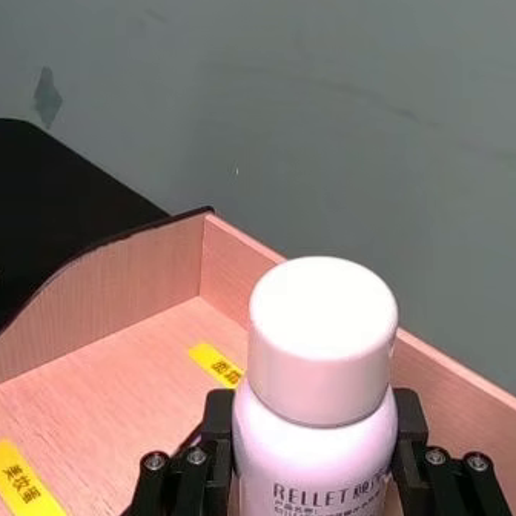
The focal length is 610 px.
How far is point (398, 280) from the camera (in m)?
0.441
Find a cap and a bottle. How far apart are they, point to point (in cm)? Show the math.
Cap: pixel (323, 312), depth ~ 13.1 cm
Bottle: pixel (312, 404), depth ~ 12.7 cm
Gap in the image plane ~ 1.9 cm
Depth gap = 13.1 - 12.7 = 0.4 cm
Straight-line distance = sqrt(gap in the image plane**2 + depth gap**2) = sqrt(1.9**2 + 0.4**2) = 1.9 cm
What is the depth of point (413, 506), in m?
0.136
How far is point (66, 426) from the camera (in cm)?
25.7
